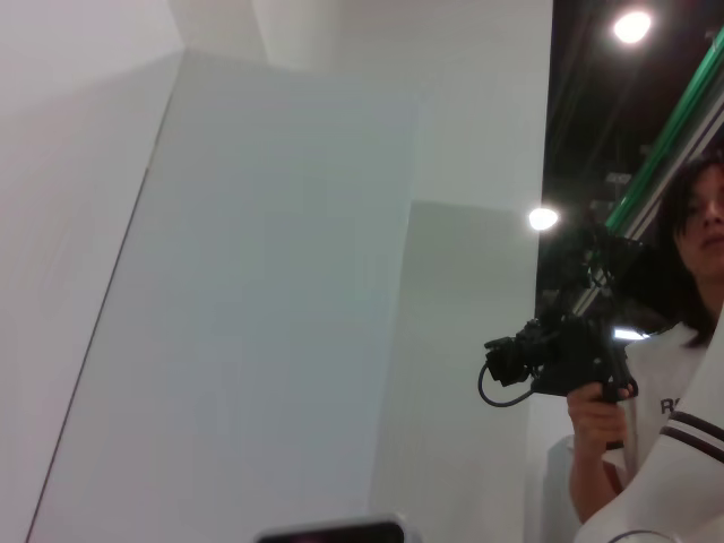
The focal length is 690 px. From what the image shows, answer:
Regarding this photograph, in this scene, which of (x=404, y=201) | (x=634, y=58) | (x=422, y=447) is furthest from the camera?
(x=634, y=58)

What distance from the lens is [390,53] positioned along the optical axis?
2522mm

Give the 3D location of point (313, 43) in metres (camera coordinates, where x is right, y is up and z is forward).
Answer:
(-0.139, 0.789, 2.362)

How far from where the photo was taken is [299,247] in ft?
3.231

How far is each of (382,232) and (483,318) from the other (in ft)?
3.506

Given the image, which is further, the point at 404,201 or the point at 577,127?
the point at 577,127

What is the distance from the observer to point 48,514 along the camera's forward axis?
809 mm

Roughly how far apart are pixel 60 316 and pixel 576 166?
204.43 inches

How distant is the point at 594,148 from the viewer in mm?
5354

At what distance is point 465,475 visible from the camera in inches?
68.65

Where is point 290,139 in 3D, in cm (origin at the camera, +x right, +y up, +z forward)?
(-10.0, 21.0, 107.4)

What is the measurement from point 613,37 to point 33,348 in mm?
4519

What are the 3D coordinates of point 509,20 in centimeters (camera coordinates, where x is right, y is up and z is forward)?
(58.6, 96.0, 262.6)

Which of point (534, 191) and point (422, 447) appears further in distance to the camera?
point (534, 191)

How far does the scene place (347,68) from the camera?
247.9 cm

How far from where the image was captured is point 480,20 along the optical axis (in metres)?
2.623

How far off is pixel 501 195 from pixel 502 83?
49.4cm

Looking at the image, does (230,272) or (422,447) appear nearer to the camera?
(230,272)

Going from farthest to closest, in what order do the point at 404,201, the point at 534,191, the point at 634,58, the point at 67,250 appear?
the point at 634,58 → the point at 534,191 → the point at 404,201 → the point at 67,250

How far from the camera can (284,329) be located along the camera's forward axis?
3.030 ft

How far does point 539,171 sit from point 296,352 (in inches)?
62.59

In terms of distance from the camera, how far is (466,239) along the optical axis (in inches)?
84.30

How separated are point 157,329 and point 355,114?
460 millimetres
